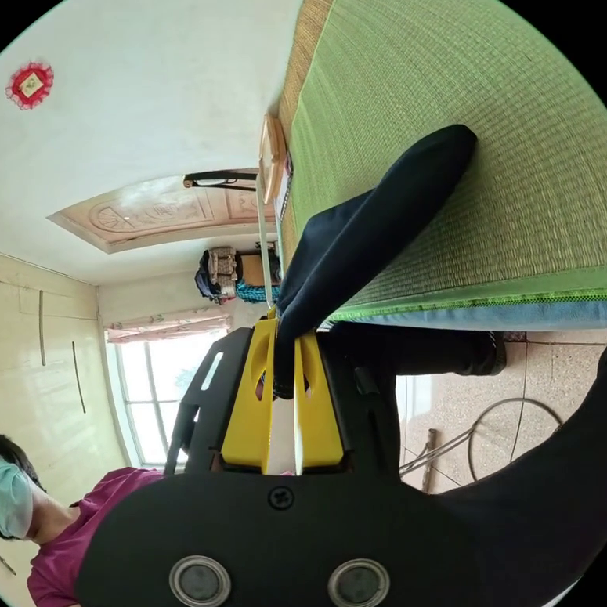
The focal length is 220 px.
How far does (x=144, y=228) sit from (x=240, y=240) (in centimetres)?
122.9

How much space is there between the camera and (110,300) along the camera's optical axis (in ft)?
10.153

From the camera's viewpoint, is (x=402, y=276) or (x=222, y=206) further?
(x=222, y=206)

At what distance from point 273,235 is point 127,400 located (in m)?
4.351

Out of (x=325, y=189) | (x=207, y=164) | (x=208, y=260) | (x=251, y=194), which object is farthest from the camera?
(x=208, y=260)

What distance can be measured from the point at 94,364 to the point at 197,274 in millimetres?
2761

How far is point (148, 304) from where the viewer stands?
3302mm

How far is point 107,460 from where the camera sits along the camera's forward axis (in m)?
2.364

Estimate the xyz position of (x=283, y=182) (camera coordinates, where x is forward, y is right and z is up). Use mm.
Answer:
(1056, -94, 627)

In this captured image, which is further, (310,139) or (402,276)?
(310,139)

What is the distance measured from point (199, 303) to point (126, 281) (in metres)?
1.516

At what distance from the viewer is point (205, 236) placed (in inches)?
97.80

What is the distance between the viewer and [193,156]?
120.3 centimetres

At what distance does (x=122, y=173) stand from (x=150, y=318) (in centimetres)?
286.6

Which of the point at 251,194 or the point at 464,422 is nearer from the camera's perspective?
the point at 464,422

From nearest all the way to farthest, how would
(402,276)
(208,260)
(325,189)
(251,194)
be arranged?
(402,276) → (325,189) → (251,194) → (208,260)

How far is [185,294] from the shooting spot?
348.2cm

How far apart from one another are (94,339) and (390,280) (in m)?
4.725

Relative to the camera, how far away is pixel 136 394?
3.395 meters

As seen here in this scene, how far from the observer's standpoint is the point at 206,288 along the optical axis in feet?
8.958

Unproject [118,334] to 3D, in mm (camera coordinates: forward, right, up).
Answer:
(3088, -3357, -463)

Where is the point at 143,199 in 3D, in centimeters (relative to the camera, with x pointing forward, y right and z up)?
(157.3, -142.2, 100.7)

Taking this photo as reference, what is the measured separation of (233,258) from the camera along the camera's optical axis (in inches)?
111.41
